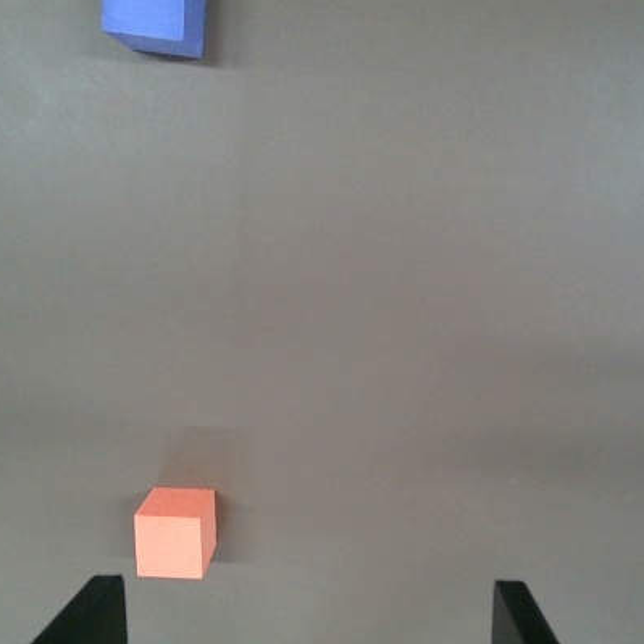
How far would my fingertips travel in a straight line to get to the orange block at pixel (175, 522) (cm)? Use a full sentence.
From the fingertips, the distance to the orange block at pixel (175, 522) comes to 43.1 centimeters.

With depth held fixed, what translation aligns the gripper with the blue block at pixel (152, 13) (cm)? Use a full sentence.
Relative to where the gripper currently aims, the blue block at pixel (152, 13) lies 13.4 centimeters left and 27.9 centimeters up.

How much farther forward along the tool axis is the blue block at pixel (152, 13) than the fingertips (cm)? Use a full sentence.
The fingertips would draw even with the blue block at pixel (152, 13) after a forward move of 32.1 centimeters.

